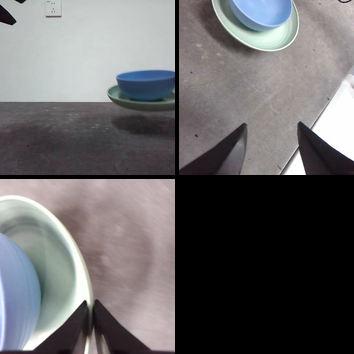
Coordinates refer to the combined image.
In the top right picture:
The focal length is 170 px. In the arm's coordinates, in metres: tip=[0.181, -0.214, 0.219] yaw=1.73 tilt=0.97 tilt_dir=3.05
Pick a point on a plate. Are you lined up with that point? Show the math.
Plate: at (273, 36)
Where the gripper would land if it went straight down: (233, 165)
Offset right in the image ≈ 0.057 m
Offset up in the image ≈ 0.298 m
Image right, in the arm's axes = (cos(yaw), sin(yaw)) = (cos(1.73), sin(1.73)) = (-0.159, 0.987)
Image up, in the arm's axes = (-sin(yaw), cos(yaw)) = (-0.987, -0.159)
Move = offset right × image right + offset up × image up = 0.057 × (-0.159, 0.987) + 0.298 × (-0.987, -0.159) = (-0.303, 0.009) m
New position = tip + move = (0.181, -0.214) + (-0.303, 0.009) = (-0.122, -0.205) m
Length of the move = √((-0.303)² + 0.009²) = 0.303 m
Lined up (within 0.02 m)? 0.303 ≥ 0.02, so no
